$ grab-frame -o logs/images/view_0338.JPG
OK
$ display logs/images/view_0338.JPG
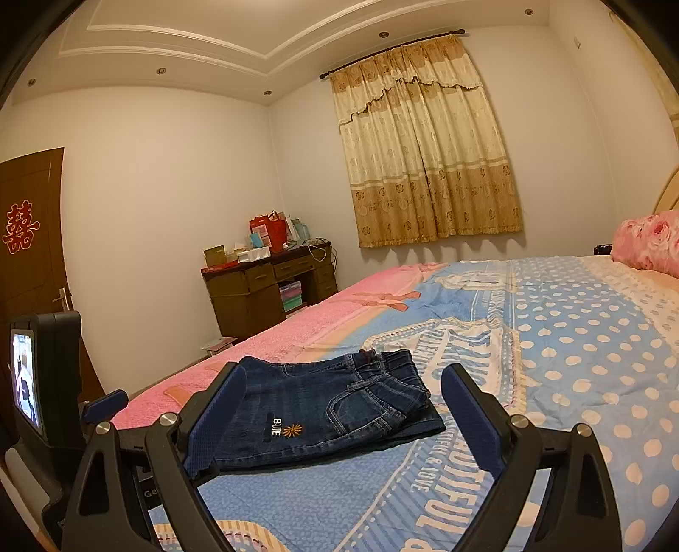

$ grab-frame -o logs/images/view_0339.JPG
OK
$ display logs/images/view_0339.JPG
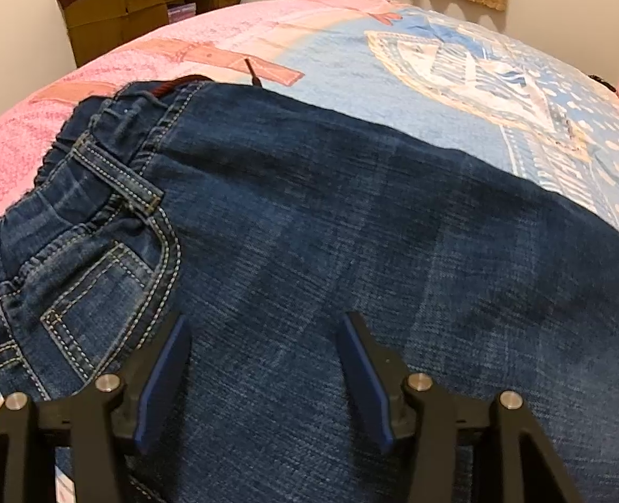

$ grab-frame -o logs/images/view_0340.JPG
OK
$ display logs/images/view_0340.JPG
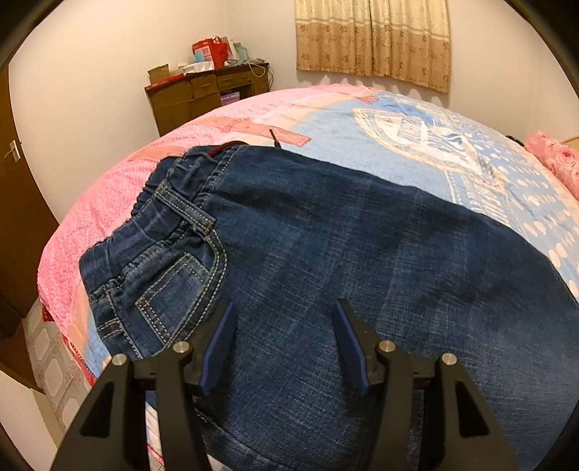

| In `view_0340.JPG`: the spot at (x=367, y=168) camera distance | 0.24 m |
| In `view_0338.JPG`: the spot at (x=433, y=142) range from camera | 1.80 m |
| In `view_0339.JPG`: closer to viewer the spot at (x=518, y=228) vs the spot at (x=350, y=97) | the spot at (x=518, y=228) |
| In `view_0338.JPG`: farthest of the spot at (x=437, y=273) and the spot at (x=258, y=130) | the spot at (x=258, y=130) |
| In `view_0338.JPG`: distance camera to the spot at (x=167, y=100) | 1.54 m |
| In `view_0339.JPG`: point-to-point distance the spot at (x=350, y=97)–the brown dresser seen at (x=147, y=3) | 1.67 m |
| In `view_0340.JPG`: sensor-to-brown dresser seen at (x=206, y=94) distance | 1.35 m |
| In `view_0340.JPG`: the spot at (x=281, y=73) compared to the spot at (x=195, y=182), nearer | the spot at (x=195, y=182) |
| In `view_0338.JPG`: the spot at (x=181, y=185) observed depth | 1.82 m |
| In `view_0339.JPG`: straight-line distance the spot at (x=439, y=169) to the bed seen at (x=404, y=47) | 0.37 m |
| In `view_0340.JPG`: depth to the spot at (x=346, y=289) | 0.12 m |
